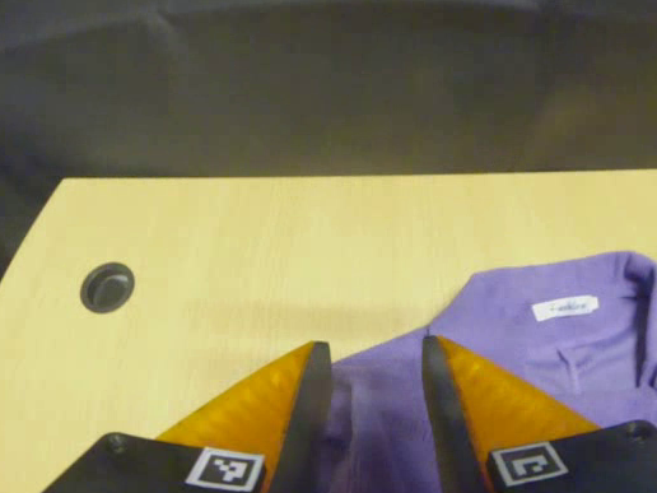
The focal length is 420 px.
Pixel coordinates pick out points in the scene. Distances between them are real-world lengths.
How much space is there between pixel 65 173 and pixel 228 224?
1.027ft

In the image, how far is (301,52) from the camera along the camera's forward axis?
31.9 centimetres

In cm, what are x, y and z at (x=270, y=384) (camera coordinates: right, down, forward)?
(-2.0, 5.2, 12.8)

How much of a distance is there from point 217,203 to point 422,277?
0.23 meters

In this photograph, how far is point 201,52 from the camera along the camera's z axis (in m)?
0.33

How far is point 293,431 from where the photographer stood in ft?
0.33

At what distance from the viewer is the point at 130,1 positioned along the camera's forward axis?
0.915 ft

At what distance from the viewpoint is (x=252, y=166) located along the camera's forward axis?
44.5 centimetres

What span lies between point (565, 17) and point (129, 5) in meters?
0.40

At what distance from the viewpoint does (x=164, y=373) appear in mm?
298

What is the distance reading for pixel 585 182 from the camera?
1.272 feet

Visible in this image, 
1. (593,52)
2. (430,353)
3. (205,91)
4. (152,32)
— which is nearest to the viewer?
(430,353)

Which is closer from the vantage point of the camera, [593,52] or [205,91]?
[593,52]

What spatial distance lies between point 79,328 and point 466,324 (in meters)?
0.34

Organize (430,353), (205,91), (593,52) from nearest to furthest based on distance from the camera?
(430,353) < (593,52) < (205,91)

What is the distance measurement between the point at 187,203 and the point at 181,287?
0.12 metres

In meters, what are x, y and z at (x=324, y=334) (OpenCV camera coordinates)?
(-0.005, 0.079, 0.315)

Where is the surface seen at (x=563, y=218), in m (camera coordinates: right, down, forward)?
(0.234, -0.023, 0.359)

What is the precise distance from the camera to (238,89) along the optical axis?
363 millimetres

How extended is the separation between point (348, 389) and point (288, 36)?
0.32 meters

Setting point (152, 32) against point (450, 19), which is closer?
point (450, 19)

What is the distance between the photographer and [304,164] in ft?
1.42
